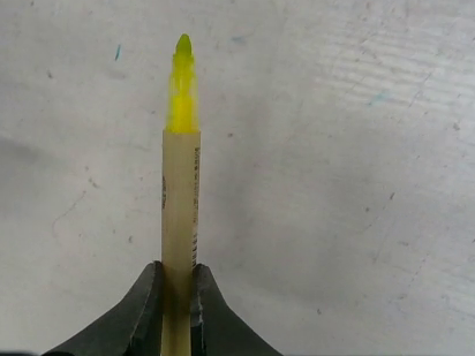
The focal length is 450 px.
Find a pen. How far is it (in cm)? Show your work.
Pixel: (180, 186)
Endpoints: (161, 203), (197, 204)
Span in pixels = sqrt((197 - 161)^2 + (204 - 203)^2) = 36 px
True span ≈ 1.1 cm
Depth = focal length * true span / span in pixels = 450 * 1.1 / 36 = 13.8 cm
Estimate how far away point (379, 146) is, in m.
0.18
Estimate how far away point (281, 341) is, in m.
0.21
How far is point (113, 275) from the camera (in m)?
0.23
